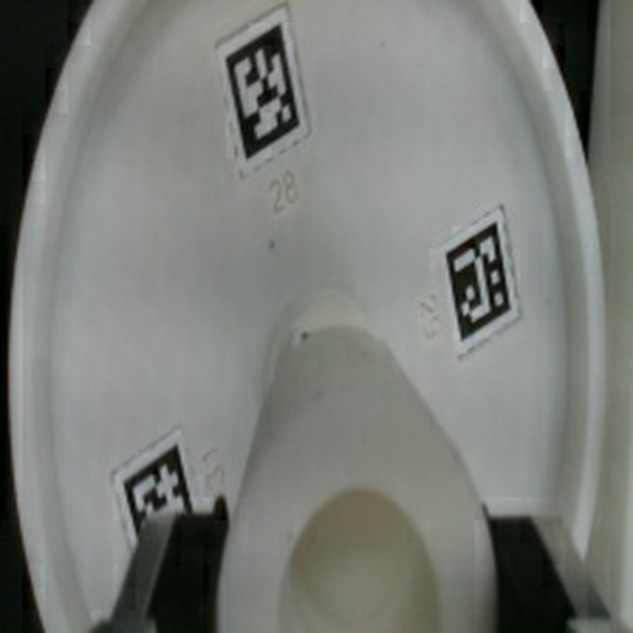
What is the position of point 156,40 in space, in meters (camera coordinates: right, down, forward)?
(-0.055, -0.051, 0.150)

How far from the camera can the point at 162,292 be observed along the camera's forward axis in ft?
0.507

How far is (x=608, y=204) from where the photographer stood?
0.162m

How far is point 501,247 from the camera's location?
6.64 inches

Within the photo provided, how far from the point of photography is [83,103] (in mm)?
141

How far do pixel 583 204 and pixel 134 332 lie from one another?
16.0cm

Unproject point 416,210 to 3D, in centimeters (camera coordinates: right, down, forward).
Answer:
(3.5, -2.1, 16.4)

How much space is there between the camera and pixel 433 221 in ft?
0.541

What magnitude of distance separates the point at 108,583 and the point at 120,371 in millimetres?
42

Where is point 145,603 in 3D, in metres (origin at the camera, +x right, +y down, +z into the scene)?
(-0.028, 0.026, 0.072)

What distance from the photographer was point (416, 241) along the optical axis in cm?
16.5

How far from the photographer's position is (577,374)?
0.554ft

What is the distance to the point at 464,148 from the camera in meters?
0.165

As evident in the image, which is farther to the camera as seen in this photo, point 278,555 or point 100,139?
point 100,139

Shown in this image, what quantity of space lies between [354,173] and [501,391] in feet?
0.242

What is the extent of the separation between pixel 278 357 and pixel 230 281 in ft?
0.075

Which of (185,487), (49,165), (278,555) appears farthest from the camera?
(185,487)

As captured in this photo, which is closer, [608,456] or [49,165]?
[49,165]

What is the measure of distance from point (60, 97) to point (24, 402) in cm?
5.4

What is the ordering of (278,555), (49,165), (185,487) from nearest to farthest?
(278,555) → (49,165) → (185,487)

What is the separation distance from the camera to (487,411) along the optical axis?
0.562 feet

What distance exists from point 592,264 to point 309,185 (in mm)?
103

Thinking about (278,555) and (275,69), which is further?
(275,69)
